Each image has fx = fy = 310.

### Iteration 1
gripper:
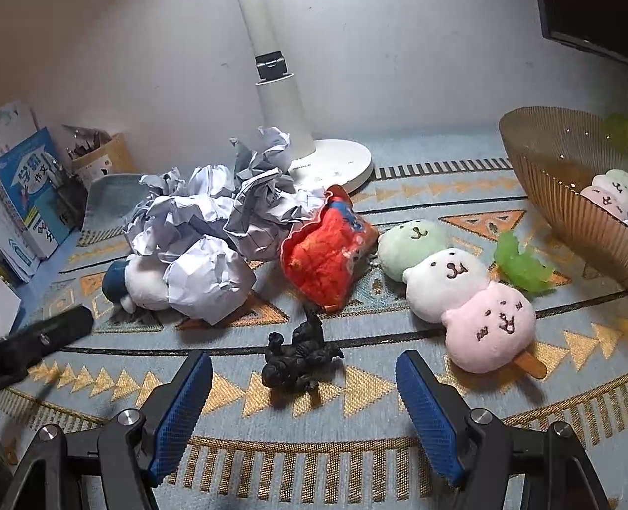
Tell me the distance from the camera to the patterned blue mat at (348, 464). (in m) 0.114m.
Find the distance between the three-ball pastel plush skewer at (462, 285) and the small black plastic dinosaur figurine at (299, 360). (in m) 0.093m.
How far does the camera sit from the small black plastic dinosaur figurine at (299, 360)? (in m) 0.149m.
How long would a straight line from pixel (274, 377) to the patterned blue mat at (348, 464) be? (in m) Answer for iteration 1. 0.056m.
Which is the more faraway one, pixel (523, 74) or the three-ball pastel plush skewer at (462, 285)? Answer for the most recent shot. Pixel (523, 74).

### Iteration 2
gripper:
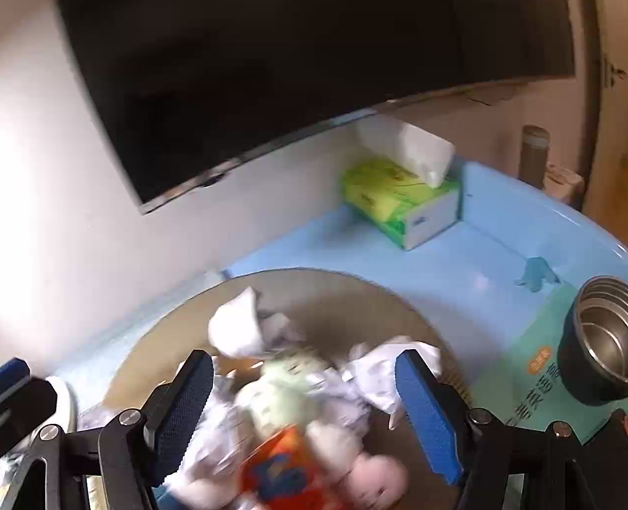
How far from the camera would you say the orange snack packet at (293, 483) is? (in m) 0.121m.
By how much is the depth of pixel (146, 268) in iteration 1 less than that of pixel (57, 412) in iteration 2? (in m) 0.032m.
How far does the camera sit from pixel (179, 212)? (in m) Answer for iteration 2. 0.328m.
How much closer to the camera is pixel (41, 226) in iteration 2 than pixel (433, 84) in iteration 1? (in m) 0.103m.
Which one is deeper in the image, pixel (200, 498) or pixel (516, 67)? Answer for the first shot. Pixel (516, 67).
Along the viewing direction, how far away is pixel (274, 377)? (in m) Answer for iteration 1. 0.141m.
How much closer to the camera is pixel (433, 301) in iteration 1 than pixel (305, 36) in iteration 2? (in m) 0.051m.
